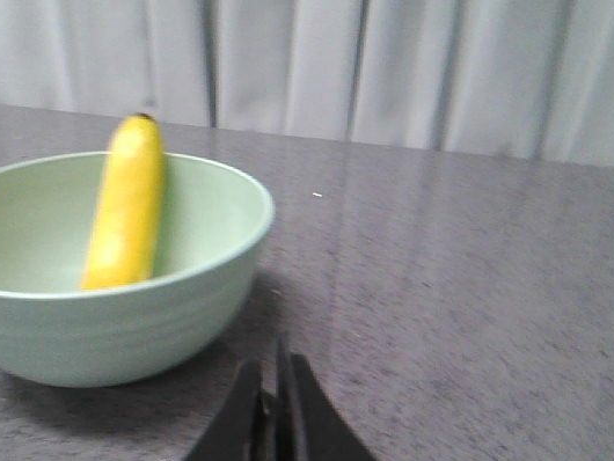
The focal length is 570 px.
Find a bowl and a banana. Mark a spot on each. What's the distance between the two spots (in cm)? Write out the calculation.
Bowl: pixel (0, 241), depth: about 37.4 cm
Banana: pixel (121, 254), depth: about 35.2 cm
Offset across the image: about 8.4 cm
Depth offset = 37.4 - 35.2 = 2.2 cm
Straight-line distance = sqrt(offset across the image^2 + depth offset^2) = sqrt(8.4^2 + 2.2^2) = 8.7 cm
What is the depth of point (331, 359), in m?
0.363
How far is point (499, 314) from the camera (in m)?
0.412
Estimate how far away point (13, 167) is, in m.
0.384
